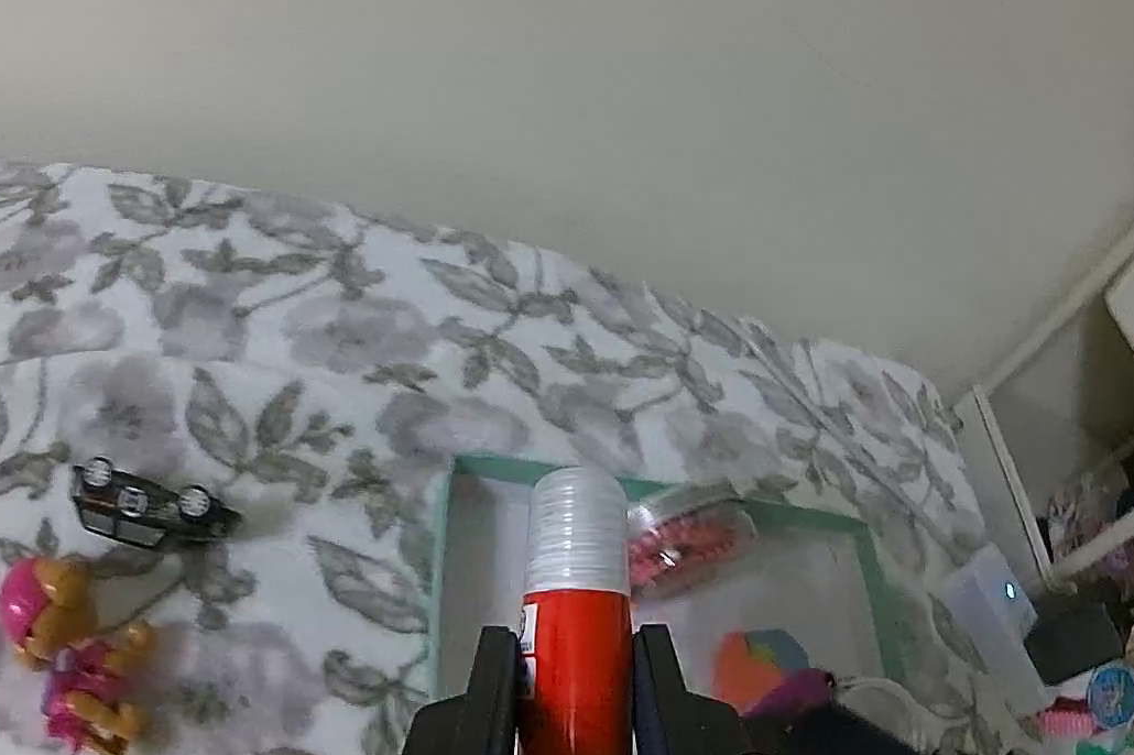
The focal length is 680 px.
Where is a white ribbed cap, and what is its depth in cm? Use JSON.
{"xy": [577, 536], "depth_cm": 12.1}
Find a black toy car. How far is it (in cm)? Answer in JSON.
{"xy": [146, 500], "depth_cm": 22.0}
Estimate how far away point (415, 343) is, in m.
0.35
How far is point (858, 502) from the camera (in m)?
0.41
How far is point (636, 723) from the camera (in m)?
0.11
